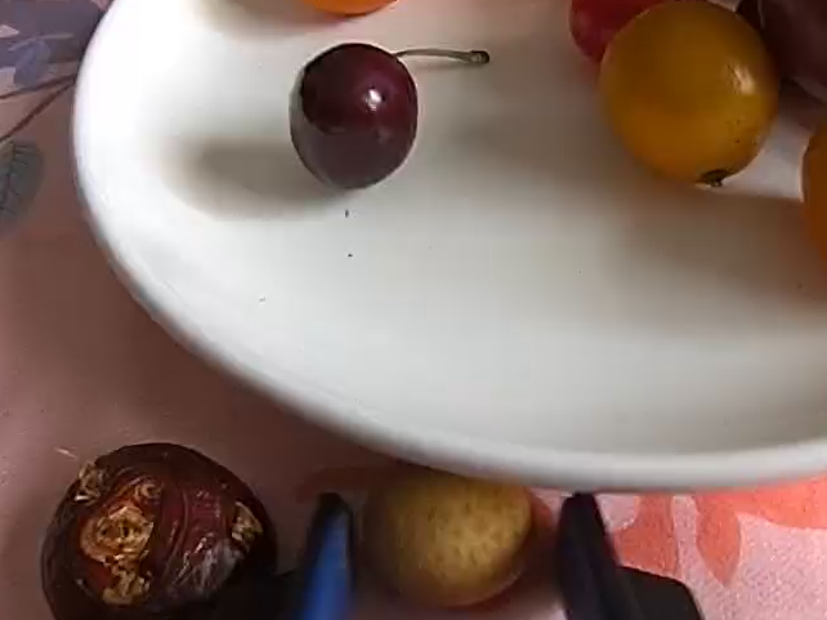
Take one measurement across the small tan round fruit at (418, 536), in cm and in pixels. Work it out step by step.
Physical size ≈ 2.6 cm
Edge pixels: (360, 526), (527, 555)
Size in pixels = √((527 − 360)² + (555 − 526)²) = 169 px
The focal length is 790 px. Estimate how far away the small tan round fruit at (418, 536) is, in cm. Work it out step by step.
Depth = focal length × physical size ÷ size in pixels = 790 × 2.6 ÷ 169 = 12.2 cm
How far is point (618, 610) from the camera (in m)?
0.09
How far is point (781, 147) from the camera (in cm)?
16.1
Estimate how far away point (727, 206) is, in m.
0.15
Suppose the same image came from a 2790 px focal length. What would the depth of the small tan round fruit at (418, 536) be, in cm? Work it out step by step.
Depth = focal length × physical size ÷ size in pixels = 2790 × 2.6 ÷ 169 = 42.9 cm
